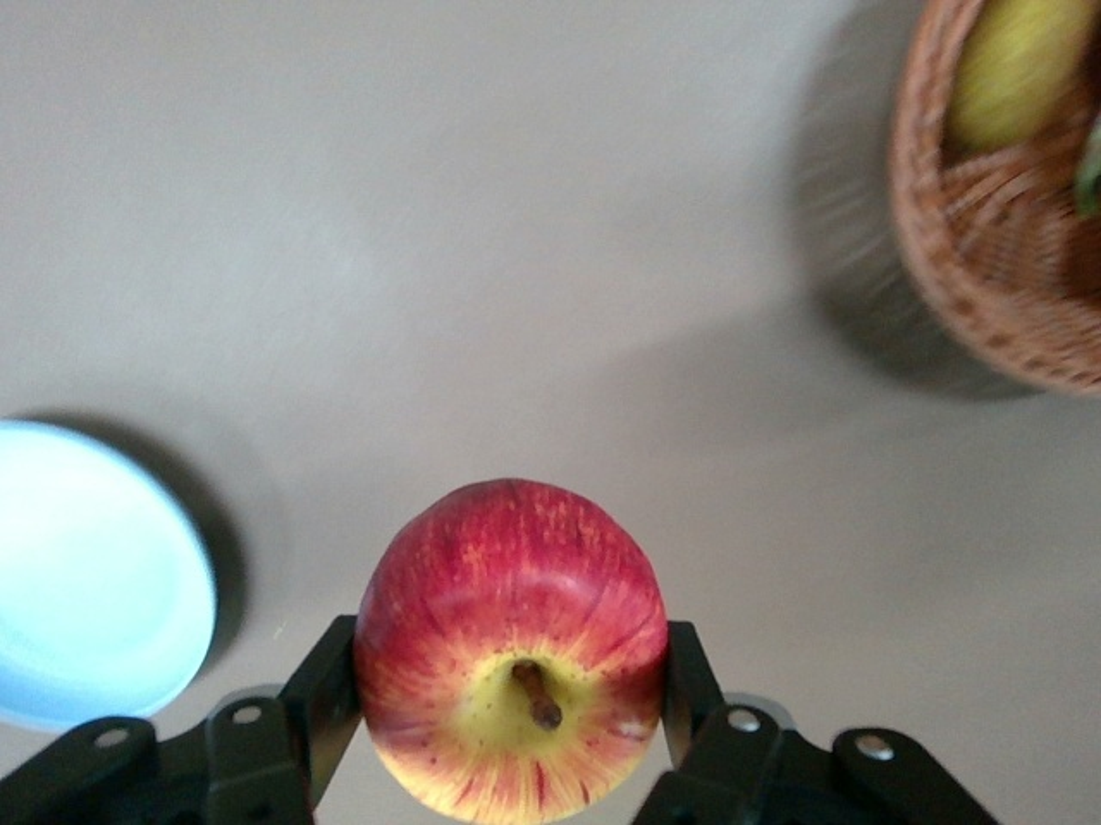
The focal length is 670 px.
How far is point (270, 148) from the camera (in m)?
0.34
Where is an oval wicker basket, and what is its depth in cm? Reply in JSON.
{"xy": [1003, 262], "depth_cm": 33.9}
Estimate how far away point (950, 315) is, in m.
0.30
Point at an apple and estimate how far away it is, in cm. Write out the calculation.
Location: (510, 648)
Endpoints: (355, 652), (664, 652)
Size in pixels = 664 - 355 = 309 px
True size ~ 6.3 cm
Distance = focal length * true size / size in pixels = 670 * 6.3 / 309 = 13.7 cm
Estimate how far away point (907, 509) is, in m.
0.40
